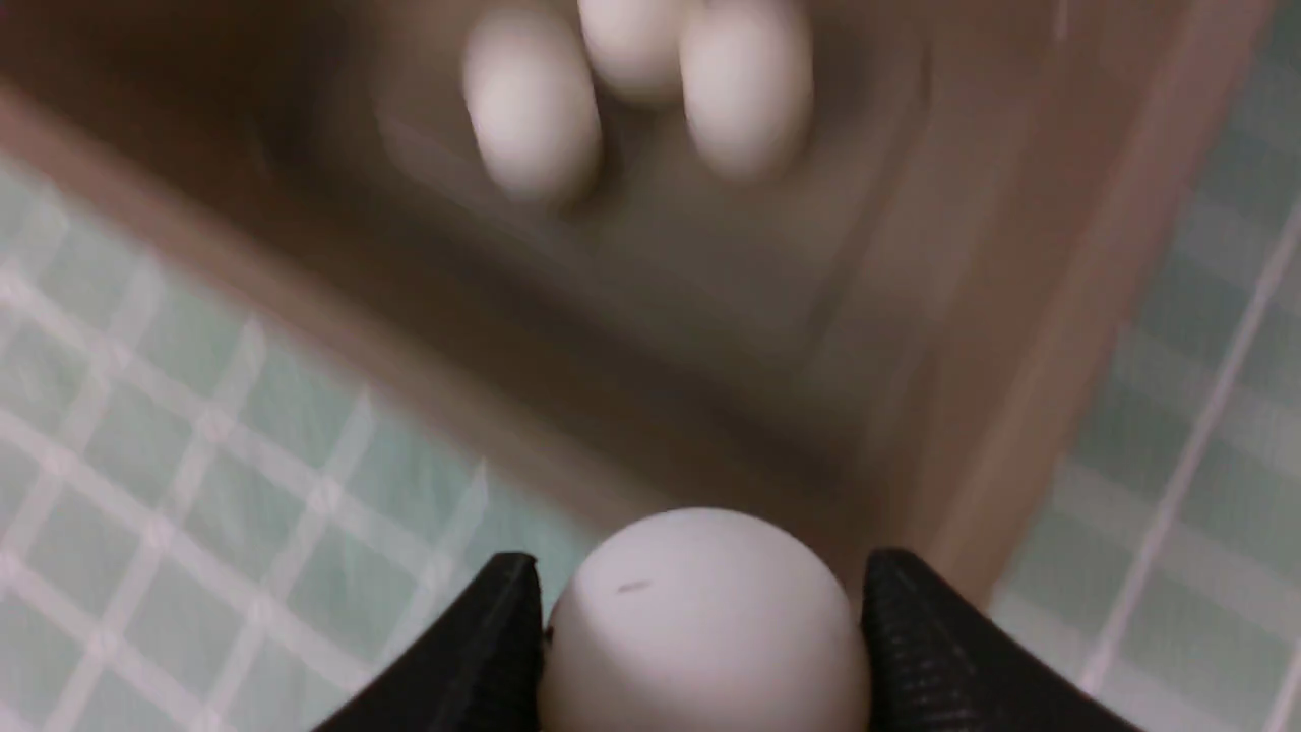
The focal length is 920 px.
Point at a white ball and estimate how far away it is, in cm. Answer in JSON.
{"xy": [706, 642], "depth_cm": 9.5}
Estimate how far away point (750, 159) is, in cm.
25.4
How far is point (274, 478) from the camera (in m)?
0.304
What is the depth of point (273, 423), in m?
0.305
